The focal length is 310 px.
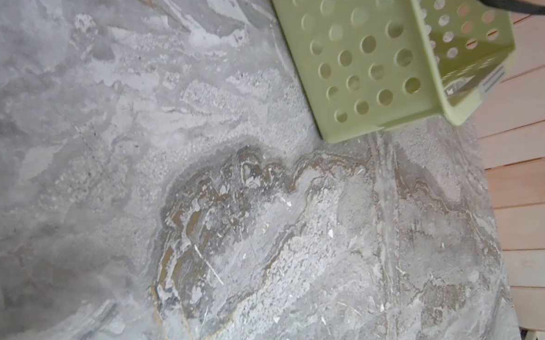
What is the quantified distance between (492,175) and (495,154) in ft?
0.11

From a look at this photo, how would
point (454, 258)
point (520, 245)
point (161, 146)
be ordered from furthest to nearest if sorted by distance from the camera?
point (520, 245) > point (454, 258) > point (161, 146)

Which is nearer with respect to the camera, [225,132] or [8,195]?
[8,195]

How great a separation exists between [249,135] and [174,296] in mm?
100

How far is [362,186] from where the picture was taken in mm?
273

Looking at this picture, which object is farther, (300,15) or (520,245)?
(520,245)

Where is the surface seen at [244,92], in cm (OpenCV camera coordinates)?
(-1.9, -4.4, 19.9)

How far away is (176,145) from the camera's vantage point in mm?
160

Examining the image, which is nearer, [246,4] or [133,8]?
[133,8]

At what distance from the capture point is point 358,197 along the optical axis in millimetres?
265

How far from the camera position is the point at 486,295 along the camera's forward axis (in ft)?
1.42

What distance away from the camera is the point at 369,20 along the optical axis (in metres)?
0.19

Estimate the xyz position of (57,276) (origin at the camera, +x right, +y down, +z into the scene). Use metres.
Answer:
(-0.086, 0.040, 0.111)

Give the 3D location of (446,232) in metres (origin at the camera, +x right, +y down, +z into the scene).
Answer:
(0.198, 0.070, 0.377)

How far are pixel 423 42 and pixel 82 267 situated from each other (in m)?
0.19

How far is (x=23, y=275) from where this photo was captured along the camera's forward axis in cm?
10.4

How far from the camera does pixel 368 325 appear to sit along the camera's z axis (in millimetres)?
245

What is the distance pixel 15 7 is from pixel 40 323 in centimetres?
11.9

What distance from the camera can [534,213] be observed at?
538mm

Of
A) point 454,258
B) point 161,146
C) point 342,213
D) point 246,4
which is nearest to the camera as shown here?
point 161,146

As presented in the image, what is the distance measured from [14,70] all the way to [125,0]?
0.06 m

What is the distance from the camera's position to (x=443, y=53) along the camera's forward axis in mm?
352

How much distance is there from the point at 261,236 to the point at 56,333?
114 millimetres
